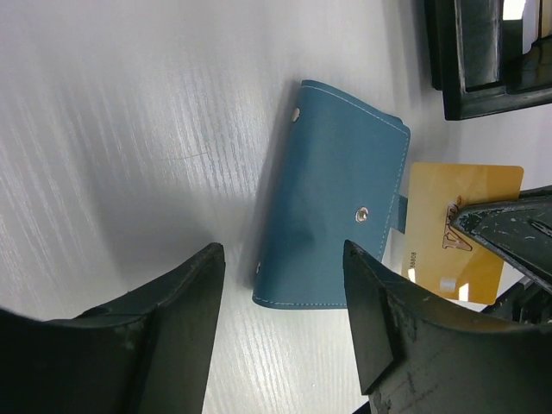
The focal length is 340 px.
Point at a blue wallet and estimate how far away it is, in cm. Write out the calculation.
Location: (336, 191)
Edge pixels: (312, 309), (355, 97)
Apparent size = √((355 − 312)² + (309 − 97)²) = 216 px
True size ≈ 10.7 cm
Distance = focal length × true size ÷ apparent size = 340 × 10.7 ÷ 216 = 16.8 cm
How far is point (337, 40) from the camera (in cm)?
16.1
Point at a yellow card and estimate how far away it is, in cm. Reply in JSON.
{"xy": [436, 203], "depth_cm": 18.8}
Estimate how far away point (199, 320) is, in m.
0.105
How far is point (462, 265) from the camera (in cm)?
18.9
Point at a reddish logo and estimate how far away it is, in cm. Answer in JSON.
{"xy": [453, 239], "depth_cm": 18.9}
